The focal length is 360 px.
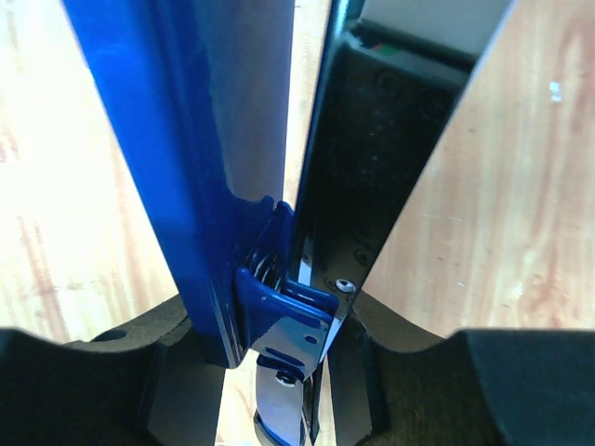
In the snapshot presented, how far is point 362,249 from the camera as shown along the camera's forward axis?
66 millimetres

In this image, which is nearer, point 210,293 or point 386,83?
point 386,83

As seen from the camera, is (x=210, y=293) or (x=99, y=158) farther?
(x=99, y=158)

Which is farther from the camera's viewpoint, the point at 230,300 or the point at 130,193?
the point at 130,193

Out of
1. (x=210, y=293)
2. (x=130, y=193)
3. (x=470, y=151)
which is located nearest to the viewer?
(x=210, y=293)

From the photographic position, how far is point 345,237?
0.065 metres

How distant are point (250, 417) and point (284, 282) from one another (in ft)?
0.680

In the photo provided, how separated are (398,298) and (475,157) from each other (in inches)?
3.51

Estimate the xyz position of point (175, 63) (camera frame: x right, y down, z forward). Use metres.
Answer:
(-0.013, -0.017, 0.039)

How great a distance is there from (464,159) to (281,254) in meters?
0.137

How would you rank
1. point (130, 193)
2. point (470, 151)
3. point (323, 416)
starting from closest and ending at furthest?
point (470, 151), point (130, 193), point (323, 416)

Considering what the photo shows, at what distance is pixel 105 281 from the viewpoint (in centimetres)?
22.3

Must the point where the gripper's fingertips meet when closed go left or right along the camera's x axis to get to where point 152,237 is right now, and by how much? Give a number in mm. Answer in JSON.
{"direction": "left", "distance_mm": 77}

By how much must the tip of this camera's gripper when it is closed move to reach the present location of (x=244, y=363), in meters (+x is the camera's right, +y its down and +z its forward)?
(-0.026, 0.074, 0.086)

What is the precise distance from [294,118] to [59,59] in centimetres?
12.5

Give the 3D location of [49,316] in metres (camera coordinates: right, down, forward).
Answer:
(-0.161, 0.063, 0.235)

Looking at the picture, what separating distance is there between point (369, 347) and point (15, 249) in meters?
0.244

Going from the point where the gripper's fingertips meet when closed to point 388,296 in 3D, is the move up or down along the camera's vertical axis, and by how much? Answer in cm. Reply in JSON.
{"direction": "down", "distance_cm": 2.5}

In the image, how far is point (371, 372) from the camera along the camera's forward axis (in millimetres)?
52

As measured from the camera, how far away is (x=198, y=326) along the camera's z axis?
3.24 inches

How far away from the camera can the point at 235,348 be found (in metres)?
0.096

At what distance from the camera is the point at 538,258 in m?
0.199

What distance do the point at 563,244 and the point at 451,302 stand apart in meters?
0.067

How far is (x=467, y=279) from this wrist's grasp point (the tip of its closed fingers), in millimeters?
120

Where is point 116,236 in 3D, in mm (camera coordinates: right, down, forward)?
(-106, 9, 213)

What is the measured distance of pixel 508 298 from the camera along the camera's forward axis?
208 millimetres

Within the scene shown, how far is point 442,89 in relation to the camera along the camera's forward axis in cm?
4.2
